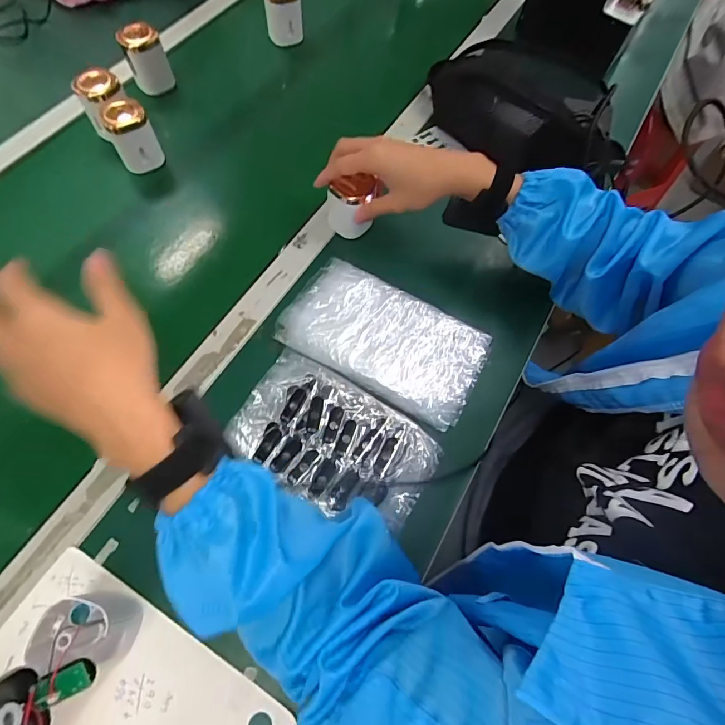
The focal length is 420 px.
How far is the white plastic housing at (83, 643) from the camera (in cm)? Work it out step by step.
Opposite edges: (29, 642), (141, 623)
Real size: about 9.3 cm
Size in the image = sqrt((141 - 29)^2 + (642 - 623)^2) = 114 px
Distance = focal length * real size / size in the image = 420 * 9.3 / 114 = 34.3 cm
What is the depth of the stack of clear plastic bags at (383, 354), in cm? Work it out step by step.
Opposite edges: (294, 298), (472, 390)
Real size: about 23.3 cm
Size in the image = sqrt((472 - 294)^2 + (390 - 298)^2) = 200 px
Distance = focal length * real size / size in the image = 420 * 23.3 / 200 = 48.9 cm
